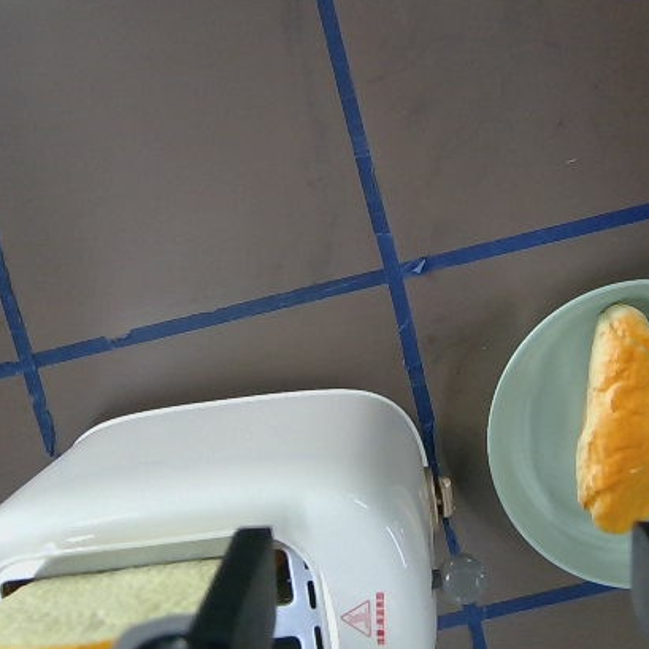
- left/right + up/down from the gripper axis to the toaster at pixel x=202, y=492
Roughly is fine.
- 10 centimeters to the left / 5 centimeters down
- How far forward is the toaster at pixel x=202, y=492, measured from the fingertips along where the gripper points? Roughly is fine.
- 16 centimeters
